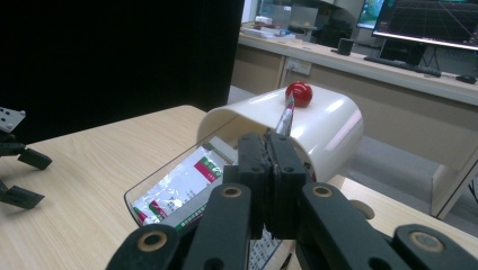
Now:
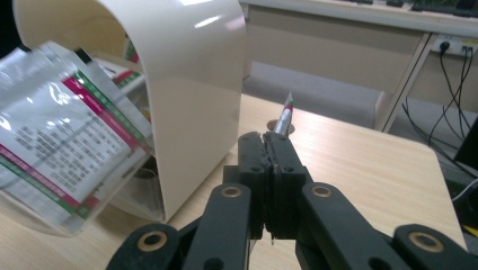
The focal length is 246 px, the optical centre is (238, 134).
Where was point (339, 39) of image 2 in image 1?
[402, 107]
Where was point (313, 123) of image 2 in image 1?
[391, 210]
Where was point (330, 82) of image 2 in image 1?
[382, 143]
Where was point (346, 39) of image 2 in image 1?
[409, 108]
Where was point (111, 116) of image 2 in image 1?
hidden
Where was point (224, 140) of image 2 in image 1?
hidden
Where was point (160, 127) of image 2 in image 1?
hidden
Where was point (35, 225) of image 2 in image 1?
out of view
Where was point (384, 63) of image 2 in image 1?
[451, 138]
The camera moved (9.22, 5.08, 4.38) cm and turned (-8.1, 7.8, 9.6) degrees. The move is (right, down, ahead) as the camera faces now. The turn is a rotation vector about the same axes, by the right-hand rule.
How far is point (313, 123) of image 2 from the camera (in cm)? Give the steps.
Match in image 1: (391, 210)
Lens distortion: small
Corrected for the turn = (391, 210) rotated by (8.1, -7.8, -9.6) degrees = (352, 148)
Shift in x = 352 - 313 = 39 px
Pixels from centre = 352 - 238 = 114 px
Depth = (focal length × move right - pixels from centre × move ahead) / shift = (246 × 9.22 - 114 × 4.38) / 39 = (2268.12 - 499.32) / 39 = 1768.8 / 39 = 45.4 cm
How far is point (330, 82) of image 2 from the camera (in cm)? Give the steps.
Match in image 1: (382, 143)
Lens distortion: small
Corrected for the turn = (382, 143) rotated by (8.1, -7.8, -9.6) degrees = (338, 89)
Shift in x = 338 - 330 = 8 px, too small to triangulate
Estimated depth ≈ 212.7 cm
